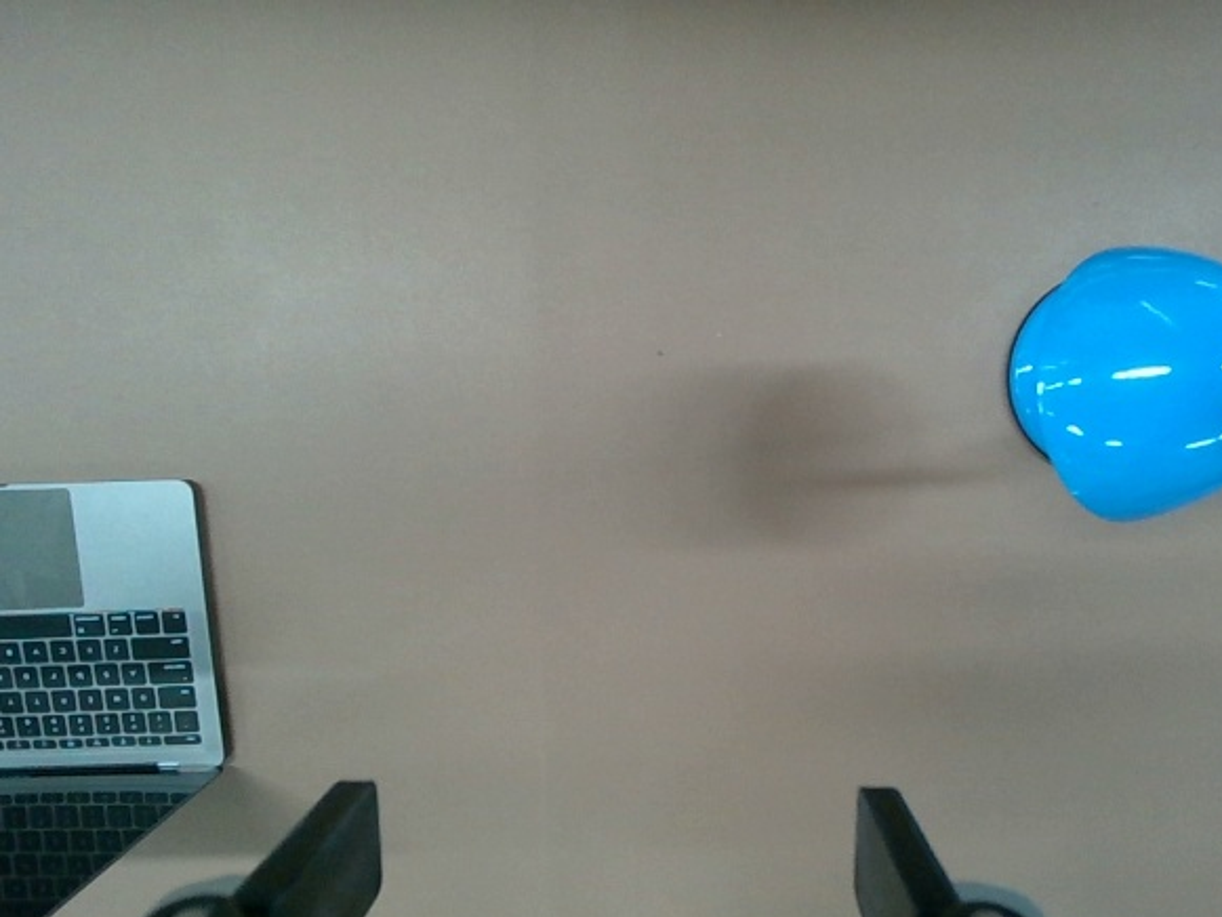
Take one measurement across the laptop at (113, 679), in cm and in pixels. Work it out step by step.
Physical span ≈ 24.8 cm
Endpoints: (113, 482), (113, 861)
Apparent span = 861 - 482 = 379 px
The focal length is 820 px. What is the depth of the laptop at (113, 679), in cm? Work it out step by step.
Depth = focal length × physical span / apparent span = 820 × 24.8 / 379 = 53.7 cm
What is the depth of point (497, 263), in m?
0.549
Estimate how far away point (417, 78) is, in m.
0.532
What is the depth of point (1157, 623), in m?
0.587
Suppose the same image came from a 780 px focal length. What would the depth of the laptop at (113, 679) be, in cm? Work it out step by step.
Depth = focal length × physical span / apparent span = 780 × 24.8 / 379 = 51.0 cm
